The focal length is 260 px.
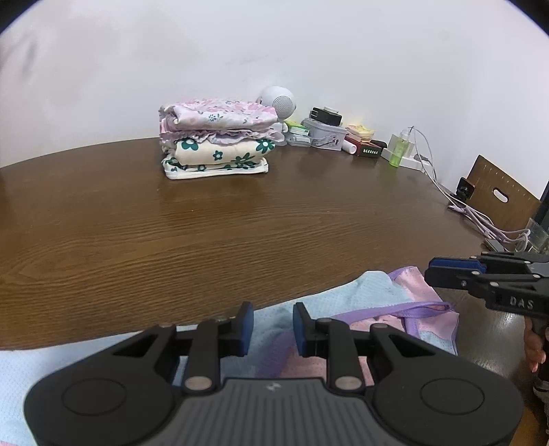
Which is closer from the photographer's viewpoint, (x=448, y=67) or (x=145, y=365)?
(x=145, y=365)

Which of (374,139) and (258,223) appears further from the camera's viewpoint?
(374,139)

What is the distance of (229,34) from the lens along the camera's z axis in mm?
382

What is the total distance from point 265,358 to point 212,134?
0.955 feet

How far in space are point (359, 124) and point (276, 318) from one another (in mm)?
730

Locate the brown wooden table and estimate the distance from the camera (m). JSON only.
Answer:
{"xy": [240, 223], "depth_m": 0.268}

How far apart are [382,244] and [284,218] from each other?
0.128 metres

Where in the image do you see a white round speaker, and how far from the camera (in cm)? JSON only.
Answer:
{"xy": [280, 101], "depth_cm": 47.4}

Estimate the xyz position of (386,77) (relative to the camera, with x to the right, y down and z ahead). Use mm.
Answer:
(351, -540, 617)

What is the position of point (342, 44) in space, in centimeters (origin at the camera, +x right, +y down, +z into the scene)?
(17.7, -53.7, 49.3)

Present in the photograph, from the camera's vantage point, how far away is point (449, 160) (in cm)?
109.1

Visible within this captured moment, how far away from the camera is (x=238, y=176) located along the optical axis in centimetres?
36.0

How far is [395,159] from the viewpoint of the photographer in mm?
677

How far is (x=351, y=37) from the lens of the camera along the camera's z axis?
0.486m

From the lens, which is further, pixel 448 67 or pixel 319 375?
pixel 448 67

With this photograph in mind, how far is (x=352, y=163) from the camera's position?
566 mm

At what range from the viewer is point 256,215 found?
286 millimetres

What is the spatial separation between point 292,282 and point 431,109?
106.3 cm

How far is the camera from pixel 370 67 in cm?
57.2
